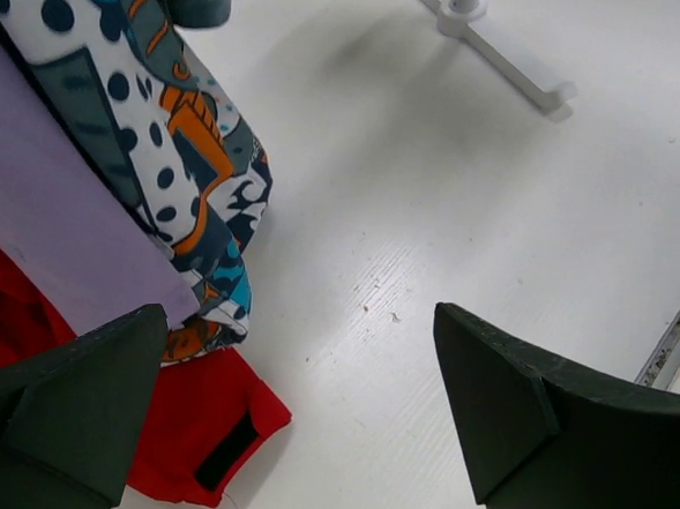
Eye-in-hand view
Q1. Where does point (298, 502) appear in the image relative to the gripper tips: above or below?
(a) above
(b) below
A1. b

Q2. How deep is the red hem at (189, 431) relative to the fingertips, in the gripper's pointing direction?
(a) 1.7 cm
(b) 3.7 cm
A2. b

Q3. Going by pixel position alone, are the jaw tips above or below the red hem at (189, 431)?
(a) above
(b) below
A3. a

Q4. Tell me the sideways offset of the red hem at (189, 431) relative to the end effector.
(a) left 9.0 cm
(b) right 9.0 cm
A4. a

